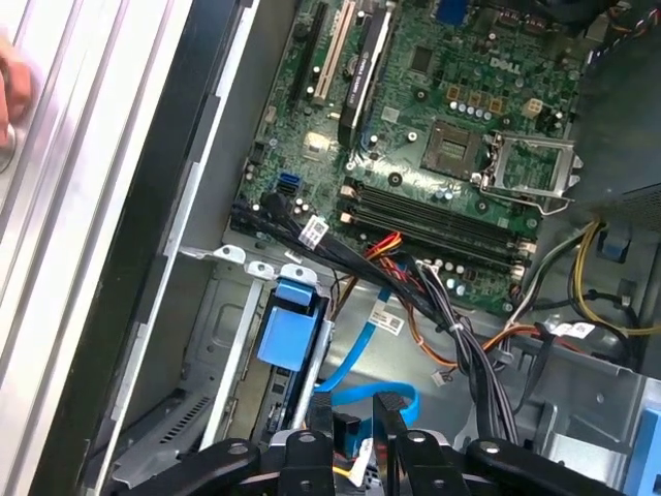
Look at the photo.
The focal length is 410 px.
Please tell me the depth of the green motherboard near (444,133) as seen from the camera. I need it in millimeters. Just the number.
339
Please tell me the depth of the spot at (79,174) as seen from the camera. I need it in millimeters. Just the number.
357
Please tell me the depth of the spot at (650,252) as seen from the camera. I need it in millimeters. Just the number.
345
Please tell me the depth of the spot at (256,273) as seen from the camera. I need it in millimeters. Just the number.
193
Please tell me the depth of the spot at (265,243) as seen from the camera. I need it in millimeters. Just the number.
344
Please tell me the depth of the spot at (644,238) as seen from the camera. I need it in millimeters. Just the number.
343
